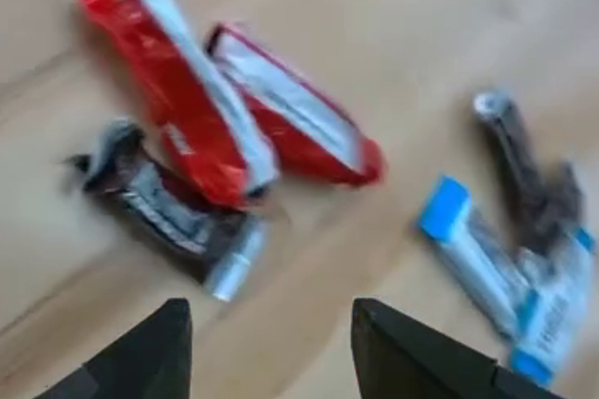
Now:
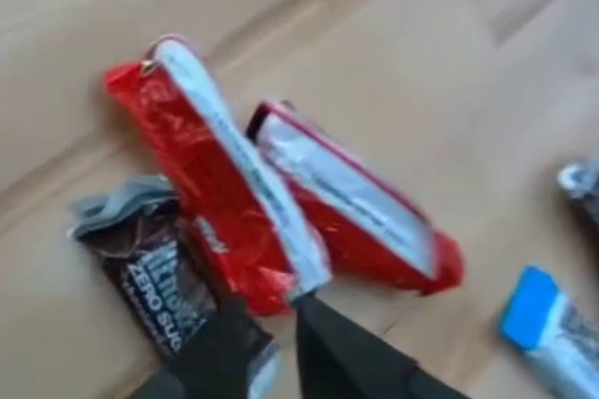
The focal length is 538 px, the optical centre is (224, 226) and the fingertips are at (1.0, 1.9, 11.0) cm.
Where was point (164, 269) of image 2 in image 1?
[152, 188]
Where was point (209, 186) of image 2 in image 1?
[176, 96]
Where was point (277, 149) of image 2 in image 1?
[232, 64]
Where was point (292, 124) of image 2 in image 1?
[245, 43]
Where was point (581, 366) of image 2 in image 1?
[481, 259]
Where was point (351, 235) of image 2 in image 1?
[294, 138]
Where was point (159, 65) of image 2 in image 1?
out of view
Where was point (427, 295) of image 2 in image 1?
[356, 189]
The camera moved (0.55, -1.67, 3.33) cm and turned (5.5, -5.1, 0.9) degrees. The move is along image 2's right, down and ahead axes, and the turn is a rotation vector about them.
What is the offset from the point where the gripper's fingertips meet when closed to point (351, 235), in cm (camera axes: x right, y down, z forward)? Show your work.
Same point in image 1: (294, 138)
Lens distortion: small
Corrected for the turn = (294, 138) rotated by (-5.5, 5.1, -0.9) degrees = (341, 188)
Shift in y = 188 - 235 = -47 px
Pixels from centre = 188 - 226 = -38 px
Depth = (focal length · move down - pixels from centre · move ahead) / shift = (538 · (-1.67) - (-38) · 3.33) / (-47) = (-898.46 - (-126.54)) / (-47) = -771.92 / (-47) = 16.4 cm
Right of the camera = (x - centre x) · depth / focal length = (351 - 224) · 16.4 / 538 = 3.9 cm
Down from the camera = (y - centre y) · depth / focal length = (235 - 226) · 16.4 / 538 = 0.3 cm
Offset = (right, down, depth) - fingertips = (3.9, 0.3, 16.4) - (1.0, 1.9, 11.0) = (2.9, -1.6, 5.4) cm
Between the fingers? no
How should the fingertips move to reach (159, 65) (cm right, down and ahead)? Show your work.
Same point in image 1: out of view, so can't triangulate
Estimated depth ≈ 14.5 cm
Right of the camera = (x - centre x) · depth / focal length = (159 - 224) · 14.5 / 538 = -1.8 cm
Down from the camera = (y - centre y) · depth / focal length = (65 - 226) · 14.5 / 538 = -4.3 cm
Offset = (right, down, depth) - fingertips = (-1.8, -4.3, 14.5) - (1.0, 1.9, 11.0) = (-2.8, -6.2, 3.5) cm
Between the fingers? no
